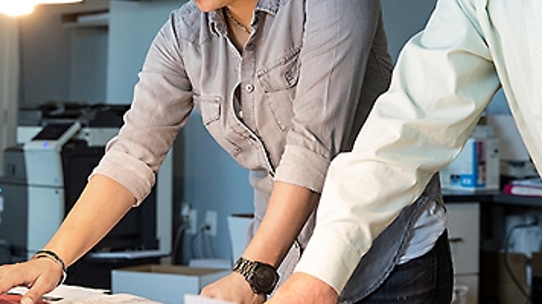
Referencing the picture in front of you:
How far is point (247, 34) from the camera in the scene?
1.84 m

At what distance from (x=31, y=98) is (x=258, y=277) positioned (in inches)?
269

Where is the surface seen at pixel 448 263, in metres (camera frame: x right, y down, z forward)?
(0.29, 0.18, 1.80)

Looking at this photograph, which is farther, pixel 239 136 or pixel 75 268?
pixel 75 268

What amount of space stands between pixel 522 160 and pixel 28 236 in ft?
7.80

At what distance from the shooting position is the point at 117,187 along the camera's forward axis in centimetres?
195

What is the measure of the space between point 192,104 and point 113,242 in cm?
311

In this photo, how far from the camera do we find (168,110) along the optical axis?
195 cm

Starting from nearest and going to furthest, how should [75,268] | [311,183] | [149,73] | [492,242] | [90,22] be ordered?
[311,183] < [149,73] < [75,268] < [492,242] < [90,22]

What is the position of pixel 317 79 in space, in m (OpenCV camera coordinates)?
(0.07, -0.11, 1.68)

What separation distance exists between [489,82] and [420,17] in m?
4.15

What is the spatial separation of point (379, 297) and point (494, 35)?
49 cm

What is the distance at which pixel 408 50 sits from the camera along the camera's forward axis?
151 centimetres

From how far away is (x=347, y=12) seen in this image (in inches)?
67.3

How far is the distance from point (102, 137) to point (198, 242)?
110cm

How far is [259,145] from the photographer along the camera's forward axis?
1809mm

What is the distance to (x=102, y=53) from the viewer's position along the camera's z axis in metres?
8.43

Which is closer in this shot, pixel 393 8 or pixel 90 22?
pixel 393 8

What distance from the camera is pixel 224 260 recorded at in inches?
217

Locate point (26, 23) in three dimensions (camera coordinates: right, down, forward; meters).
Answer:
(-1.85, -0.97, 8.06)

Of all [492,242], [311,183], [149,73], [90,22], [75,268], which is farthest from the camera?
[90,22]

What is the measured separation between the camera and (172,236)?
6197 millimetres

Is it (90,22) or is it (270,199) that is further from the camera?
(90,22)
